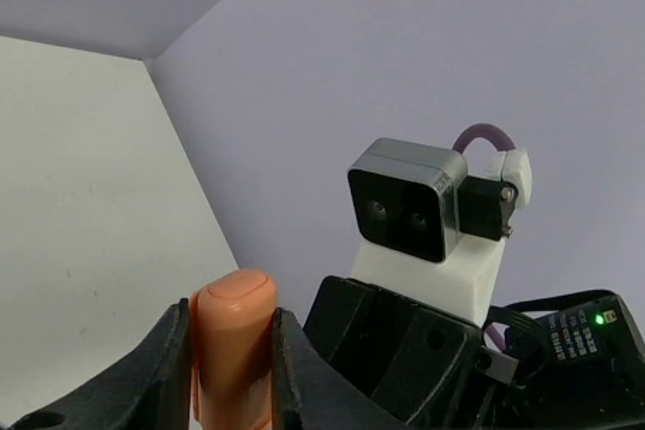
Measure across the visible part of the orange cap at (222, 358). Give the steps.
Actual size ≈ 1.4 cm
Edges: (194, 357), (271, 361)
Size in the image = √((271 - 194)² + (361 - 357)²) = 77 px
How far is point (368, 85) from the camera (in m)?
0.718
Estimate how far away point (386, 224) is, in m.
0.226
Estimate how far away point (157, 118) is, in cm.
81.2
